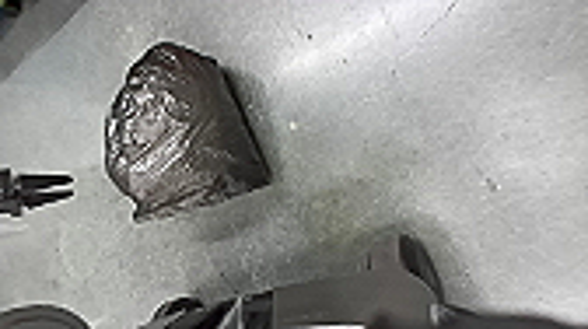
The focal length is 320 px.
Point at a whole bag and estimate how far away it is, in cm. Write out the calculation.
Pixel: (180, 131)
Opposite edges: (136, 62), (204, 204)
Size in pixels = sqrt((204 - 136)**2 + (204 - 62)**2) = 157 px
True size ~ 28.6 cm
Depth = focal length * true size / size in pixels = 320 * 28.6 / 157 = 58.3 cm
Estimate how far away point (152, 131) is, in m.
0.559
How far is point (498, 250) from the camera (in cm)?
49.8
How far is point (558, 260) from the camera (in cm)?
46.4
